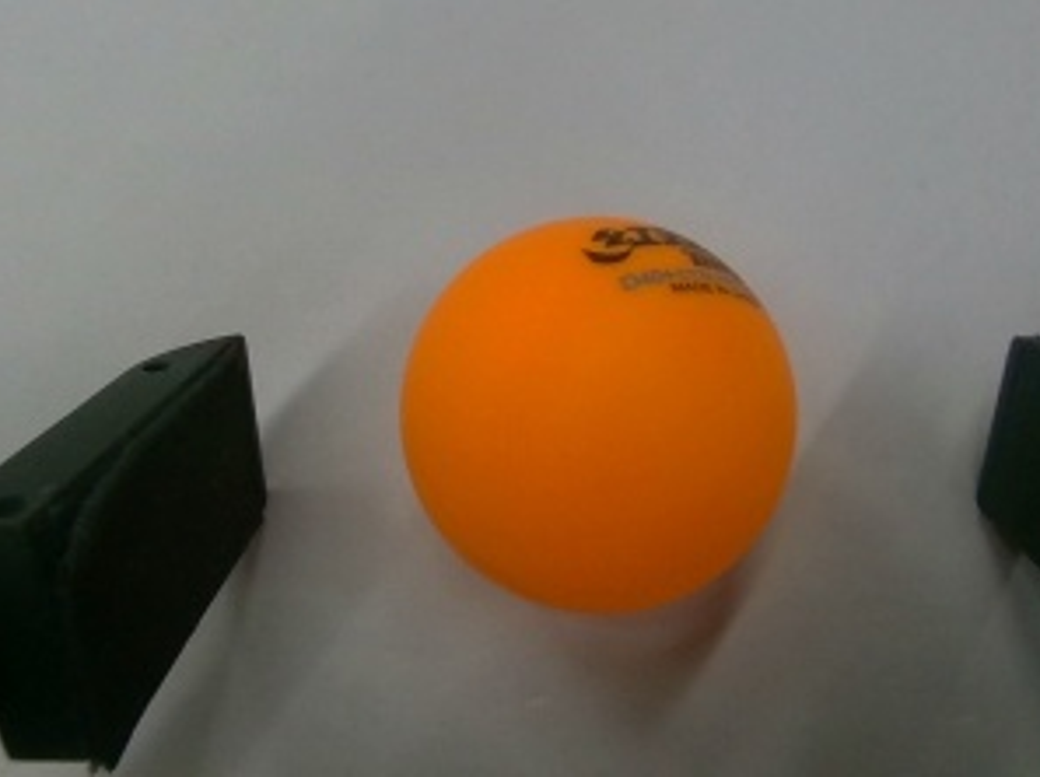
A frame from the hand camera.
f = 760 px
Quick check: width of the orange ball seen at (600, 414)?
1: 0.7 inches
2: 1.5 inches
2: 1.5 inches
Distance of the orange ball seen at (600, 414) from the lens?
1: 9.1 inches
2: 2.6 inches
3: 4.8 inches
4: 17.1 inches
2: 2.6 inches
